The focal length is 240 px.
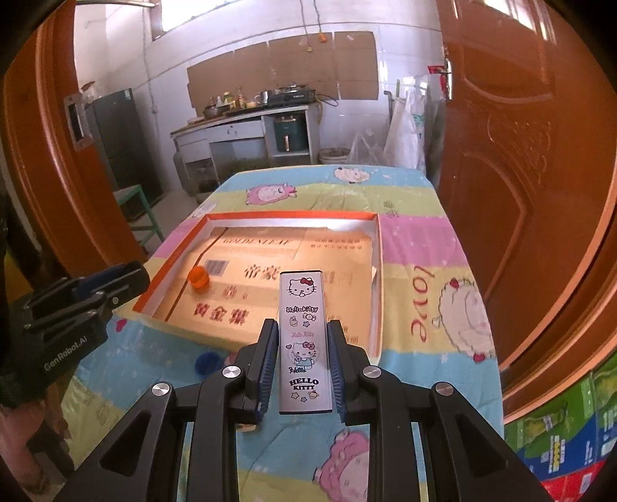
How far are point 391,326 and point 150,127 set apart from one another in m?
3.148

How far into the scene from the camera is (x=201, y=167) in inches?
74.24

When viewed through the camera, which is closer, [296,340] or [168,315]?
[296,340]

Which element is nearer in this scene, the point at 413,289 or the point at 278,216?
the point at 413,289

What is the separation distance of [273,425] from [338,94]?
2.172 metres

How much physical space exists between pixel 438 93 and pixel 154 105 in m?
2.871

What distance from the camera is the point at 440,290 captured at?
259mm

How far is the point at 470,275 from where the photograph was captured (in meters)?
0.268

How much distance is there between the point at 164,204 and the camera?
2.314m

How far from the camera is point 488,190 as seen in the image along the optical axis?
0.532 metres

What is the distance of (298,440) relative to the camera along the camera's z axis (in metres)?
0.161

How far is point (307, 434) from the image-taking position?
0.164 m

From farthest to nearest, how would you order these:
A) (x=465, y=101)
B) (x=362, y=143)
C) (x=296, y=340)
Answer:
1. (x=362, y=143)
2. (x=465, y=101)
3. (x=296, y=340)

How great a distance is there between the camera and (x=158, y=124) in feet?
6.643

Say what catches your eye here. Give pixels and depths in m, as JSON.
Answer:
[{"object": "blue cap", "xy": [208, 363], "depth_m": 0.214}, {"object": "long white Hello Kitty box", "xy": [304, 340], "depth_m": 0.114}, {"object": "orange cap", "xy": [200, 275], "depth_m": 0.302}, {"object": "lid", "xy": [170, 264], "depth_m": 0.323}]

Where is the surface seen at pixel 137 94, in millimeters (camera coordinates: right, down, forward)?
(-1994, -2031, 1745)

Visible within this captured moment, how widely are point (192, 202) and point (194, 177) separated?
301mm

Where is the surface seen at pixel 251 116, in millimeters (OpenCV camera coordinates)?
(-372, -1052, 1428)
